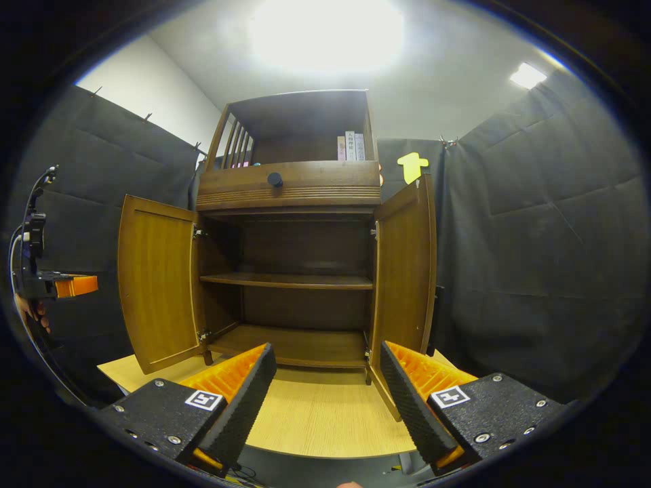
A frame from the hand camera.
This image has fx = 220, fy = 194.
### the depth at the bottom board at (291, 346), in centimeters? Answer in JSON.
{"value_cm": 67.2}

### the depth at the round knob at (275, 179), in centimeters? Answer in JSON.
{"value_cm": 54.4}

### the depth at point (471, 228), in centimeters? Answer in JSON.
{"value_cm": 92.6}

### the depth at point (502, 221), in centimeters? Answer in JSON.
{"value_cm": 72.3}

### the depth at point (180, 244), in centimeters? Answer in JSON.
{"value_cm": 51.4}

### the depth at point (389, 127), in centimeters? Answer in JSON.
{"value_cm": 143.2}

